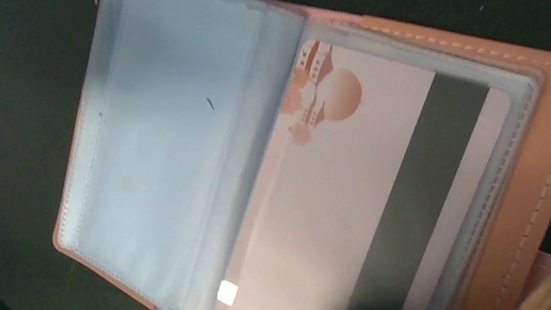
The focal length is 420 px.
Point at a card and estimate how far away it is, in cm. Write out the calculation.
Location: (379, 148)
Edges: (254, 190), (444, 263)
Apparent size = sqrt((444 - 254)^2 + (263 - 190)^2) = 204 px
True size: about 5.4 cm
Distance from the camera = focal length * true size / apparent size = 420 * 5.4 / 204 = 11.1 cm
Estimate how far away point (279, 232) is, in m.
0.113
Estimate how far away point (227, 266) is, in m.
0.119
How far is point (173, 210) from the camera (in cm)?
12.7
